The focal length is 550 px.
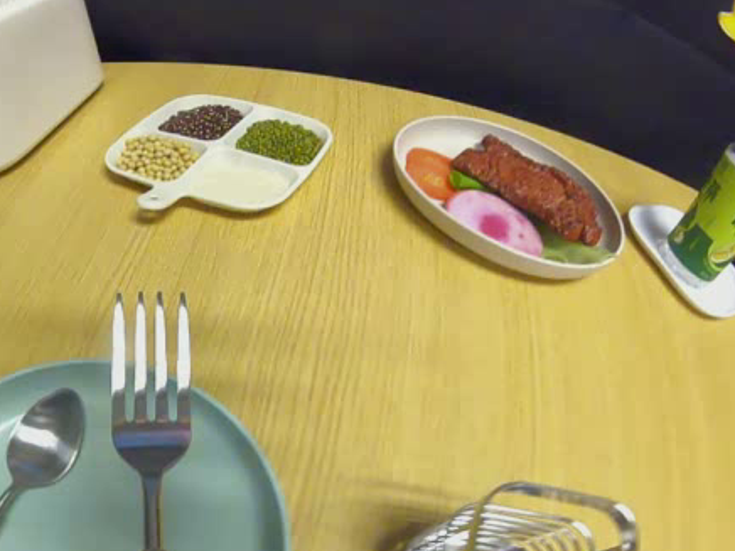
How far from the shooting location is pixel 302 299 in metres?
0.353

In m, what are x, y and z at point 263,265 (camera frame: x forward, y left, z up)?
(0.371, 0.069, 0.008)

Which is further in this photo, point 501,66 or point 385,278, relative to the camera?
point 501,66

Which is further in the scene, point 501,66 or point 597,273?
point 501,66

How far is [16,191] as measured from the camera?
397mm

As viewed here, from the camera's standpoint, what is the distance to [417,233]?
0.427 meters

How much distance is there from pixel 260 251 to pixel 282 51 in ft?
1.269

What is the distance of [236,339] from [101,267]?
0.381 ft

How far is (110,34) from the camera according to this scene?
1.937ft

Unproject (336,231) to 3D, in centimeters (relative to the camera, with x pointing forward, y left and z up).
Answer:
(40.9, 2.1, 3.7)

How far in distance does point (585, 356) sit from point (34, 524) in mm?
368

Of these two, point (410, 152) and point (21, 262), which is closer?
point (21, 262)

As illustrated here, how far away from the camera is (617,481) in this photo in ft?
1.004

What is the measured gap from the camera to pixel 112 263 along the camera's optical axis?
0.350 meters

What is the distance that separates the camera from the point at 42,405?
0.245 meters

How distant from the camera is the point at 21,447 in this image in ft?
0.743

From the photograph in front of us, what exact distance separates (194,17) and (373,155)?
30.8cm

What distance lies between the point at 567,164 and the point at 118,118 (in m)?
0.432

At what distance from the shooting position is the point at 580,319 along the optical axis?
0.399 m

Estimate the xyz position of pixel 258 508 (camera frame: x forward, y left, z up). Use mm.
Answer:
(231, 47, -123)

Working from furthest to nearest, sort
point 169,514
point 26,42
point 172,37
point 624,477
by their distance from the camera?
1. point 172,37
2. point 26,42
3. point 624,477
4. point 169,514

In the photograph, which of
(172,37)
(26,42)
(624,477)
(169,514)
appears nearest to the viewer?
(169,514)

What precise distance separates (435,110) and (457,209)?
22.3cm
